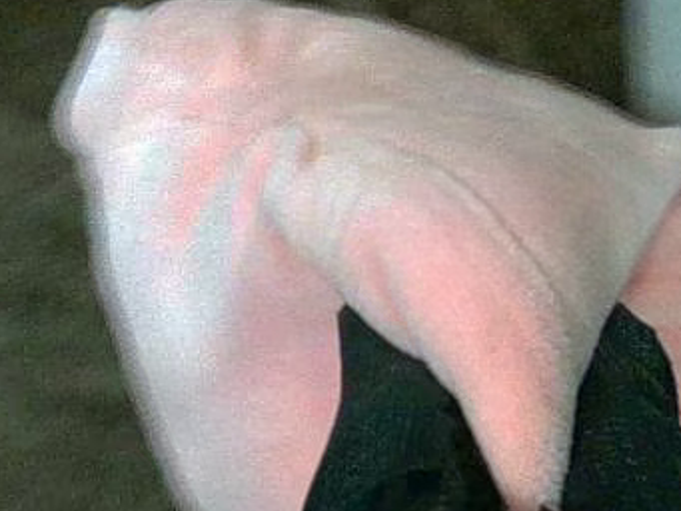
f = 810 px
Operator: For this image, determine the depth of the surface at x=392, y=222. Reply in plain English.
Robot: Along the camera's viewing axis, the surface at x=392, y=222 is 2.9 inches out.
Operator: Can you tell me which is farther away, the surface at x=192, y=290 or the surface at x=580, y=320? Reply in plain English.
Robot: Between the surface at x=192, y=290 and the surface at x=580, y=320, the object deeper in the scene is the surface at x=192, y=290.
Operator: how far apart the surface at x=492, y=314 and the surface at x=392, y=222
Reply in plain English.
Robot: Straight-line distance, the surface at x=492, y=314 to the surface at x=392, y=222: 0.5 inches.
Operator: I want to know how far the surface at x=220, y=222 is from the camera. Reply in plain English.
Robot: In this image, the depth of the surface at x=220, y=222 is roughly 5.0 inches.
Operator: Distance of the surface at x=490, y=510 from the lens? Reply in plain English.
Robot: The surface at x=490, y=510 lies at roughly 2.4 inches from the camera.
